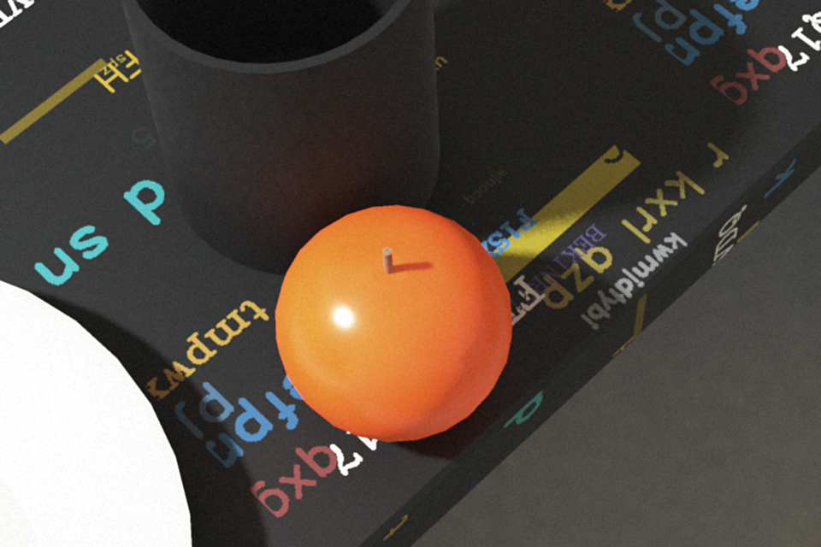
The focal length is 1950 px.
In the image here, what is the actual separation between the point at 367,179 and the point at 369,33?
0.206 ft

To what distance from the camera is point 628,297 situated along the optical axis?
583 millimetres

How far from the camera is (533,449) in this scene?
1.347 meters

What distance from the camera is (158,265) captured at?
0.594 metres

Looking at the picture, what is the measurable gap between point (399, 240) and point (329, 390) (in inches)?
1.75

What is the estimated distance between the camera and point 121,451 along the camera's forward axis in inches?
21.44

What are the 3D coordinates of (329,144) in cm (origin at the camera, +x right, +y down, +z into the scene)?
(-2.2, -3.5, 53.1)

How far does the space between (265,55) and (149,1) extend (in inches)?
3.07

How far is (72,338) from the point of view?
558mm

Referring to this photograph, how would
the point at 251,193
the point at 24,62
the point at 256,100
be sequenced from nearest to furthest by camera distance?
1. the point at 256,100
2. the point at 251,193
3. the point at 24,62

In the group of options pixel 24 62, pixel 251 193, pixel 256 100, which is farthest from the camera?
pixel 24 62

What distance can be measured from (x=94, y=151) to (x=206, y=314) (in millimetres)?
70

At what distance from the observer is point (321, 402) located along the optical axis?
0.531m

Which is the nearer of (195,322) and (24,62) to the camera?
(195,322)

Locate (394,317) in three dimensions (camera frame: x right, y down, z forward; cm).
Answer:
(-0.4, 1.2, 51.5)

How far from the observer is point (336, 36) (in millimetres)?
619

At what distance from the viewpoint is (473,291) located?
524 mm

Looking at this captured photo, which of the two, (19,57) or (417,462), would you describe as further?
(19,57)

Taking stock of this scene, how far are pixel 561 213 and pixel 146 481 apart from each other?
0.503 feet

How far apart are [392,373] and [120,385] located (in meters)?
0.084

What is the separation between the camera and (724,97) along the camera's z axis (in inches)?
24.26

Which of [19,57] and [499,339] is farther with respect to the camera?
[19,57]

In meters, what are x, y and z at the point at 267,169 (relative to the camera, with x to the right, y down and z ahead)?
(-0.040, -0.029, 0.538)
